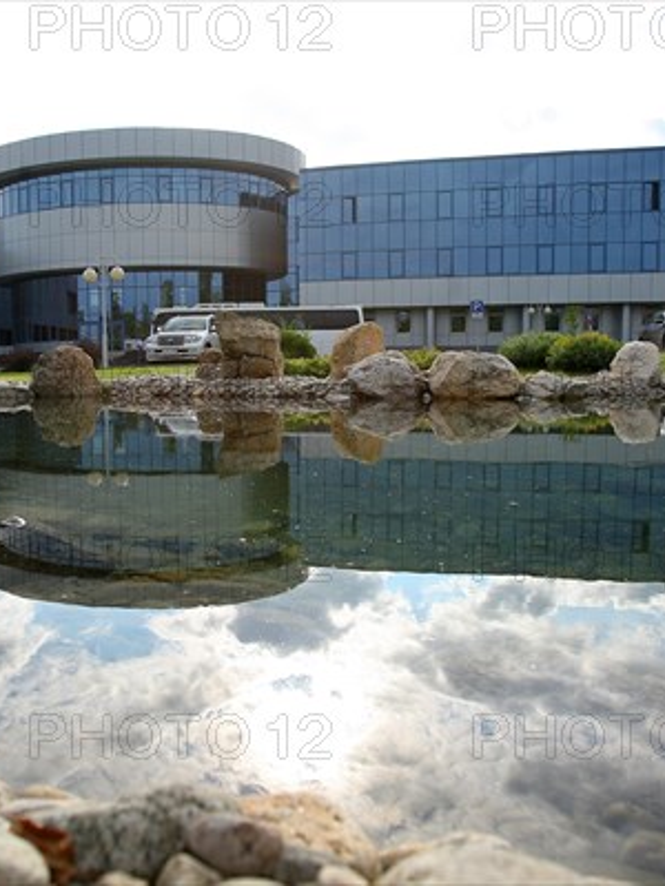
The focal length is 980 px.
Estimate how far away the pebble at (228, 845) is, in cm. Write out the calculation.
Edge pixels: (184, 832), (282, 856)
Actual size ≈ 27.2 cm
Size in pixels = √((282 - 184)² + (856 - 832)²) = 101 px
Depth = focal length · actual size / size in pixels = 980 · 27.2 / 101 = 263.9 cm
